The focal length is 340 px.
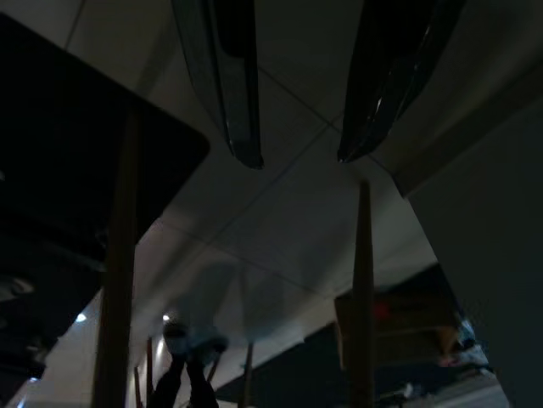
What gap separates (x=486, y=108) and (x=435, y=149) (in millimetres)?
154

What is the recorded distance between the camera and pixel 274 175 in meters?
0.983

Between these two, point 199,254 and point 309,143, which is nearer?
point 309,143

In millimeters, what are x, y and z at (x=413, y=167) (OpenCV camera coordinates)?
(419, -115, 973)

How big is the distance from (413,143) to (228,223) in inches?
23.74

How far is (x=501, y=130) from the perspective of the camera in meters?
0.839

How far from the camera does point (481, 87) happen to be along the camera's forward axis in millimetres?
841

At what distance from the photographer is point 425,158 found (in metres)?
0.947

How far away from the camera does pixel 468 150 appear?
87.6 cm

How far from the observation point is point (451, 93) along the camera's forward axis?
84.4 centimetres

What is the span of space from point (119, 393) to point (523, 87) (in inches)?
42.62

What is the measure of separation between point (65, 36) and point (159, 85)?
0.705 ft

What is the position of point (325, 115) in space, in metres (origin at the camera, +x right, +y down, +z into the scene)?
(0.146, -0.235, 0.869)

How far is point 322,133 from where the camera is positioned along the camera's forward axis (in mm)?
899

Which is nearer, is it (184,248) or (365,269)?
(365,269)

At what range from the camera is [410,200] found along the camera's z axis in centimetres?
95.8

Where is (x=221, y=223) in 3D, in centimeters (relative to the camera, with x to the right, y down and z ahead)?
(-15.1, 5.2, 110.4)

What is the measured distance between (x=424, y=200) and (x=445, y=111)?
9.23 inches

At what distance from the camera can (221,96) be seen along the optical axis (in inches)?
2.90

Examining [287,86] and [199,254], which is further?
[199,254]

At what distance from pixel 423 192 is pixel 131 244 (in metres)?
0.758
